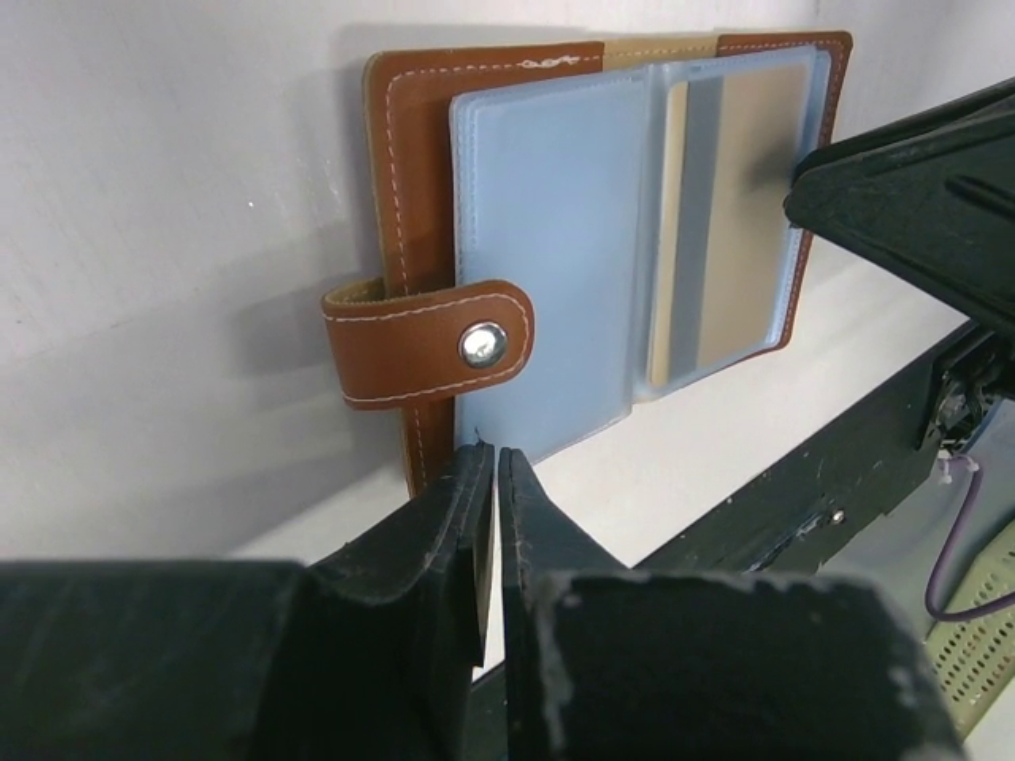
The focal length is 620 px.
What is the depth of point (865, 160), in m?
0.150
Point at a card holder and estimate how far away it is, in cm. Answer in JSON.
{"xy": [562, 162], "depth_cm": 13.0}
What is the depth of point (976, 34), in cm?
22.6
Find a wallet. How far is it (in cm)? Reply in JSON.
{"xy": [654, 325], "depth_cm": 17.7}
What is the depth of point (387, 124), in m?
0.110
